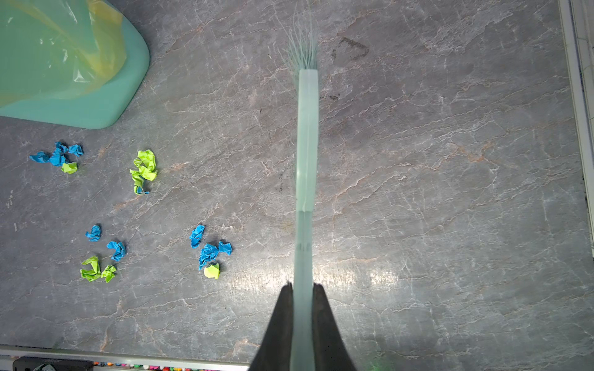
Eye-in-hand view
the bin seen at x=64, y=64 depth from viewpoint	25.5 cm
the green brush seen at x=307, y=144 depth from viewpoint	9.7 cm
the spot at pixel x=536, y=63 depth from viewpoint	24.1 cm
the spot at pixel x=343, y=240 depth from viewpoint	28.7 cm
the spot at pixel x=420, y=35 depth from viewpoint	26.7 cm
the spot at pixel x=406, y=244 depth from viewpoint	27.0 cm
